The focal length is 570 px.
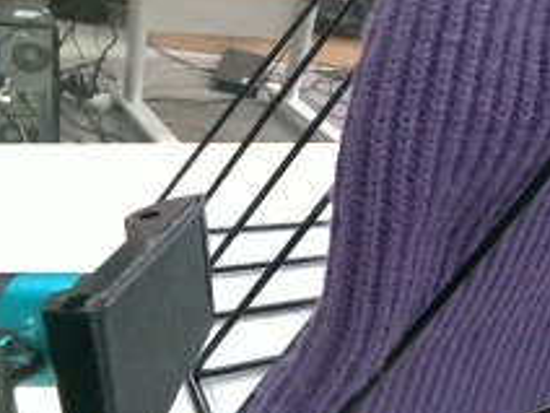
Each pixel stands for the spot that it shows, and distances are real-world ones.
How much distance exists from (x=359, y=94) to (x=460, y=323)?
0.289 feet

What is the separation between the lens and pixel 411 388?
18.5cm

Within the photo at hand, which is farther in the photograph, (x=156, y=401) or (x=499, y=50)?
(x=499, y=50)

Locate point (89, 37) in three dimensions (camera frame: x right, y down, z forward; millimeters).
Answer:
(-744, -693, 2438)

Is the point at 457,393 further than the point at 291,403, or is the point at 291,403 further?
the point at 457,393

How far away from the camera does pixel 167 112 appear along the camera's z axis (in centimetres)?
200.1

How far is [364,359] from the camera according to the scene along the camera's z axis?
154 millimetres

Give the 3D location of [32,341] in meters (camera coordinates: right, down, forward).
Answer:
(-0.031, 0.018, 0.079)

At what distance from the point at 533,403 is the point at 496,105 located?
0.158 m

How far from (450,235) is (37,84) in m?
1.551

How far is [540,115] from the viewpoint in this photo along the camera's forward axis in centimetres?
13.4

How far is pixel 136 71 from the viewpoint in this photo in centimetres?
181.3

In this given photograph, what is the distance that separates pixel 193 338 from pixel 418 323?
0.262 ft

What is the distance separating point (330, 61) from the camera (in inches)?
112.88

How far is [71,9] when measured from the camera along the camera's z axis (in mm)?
2556

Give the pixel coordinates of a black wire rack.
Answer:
(481, 261)

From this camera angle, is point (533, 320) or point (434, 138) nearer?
point (434, 138)

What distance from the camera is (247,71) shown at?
2381 millimetres
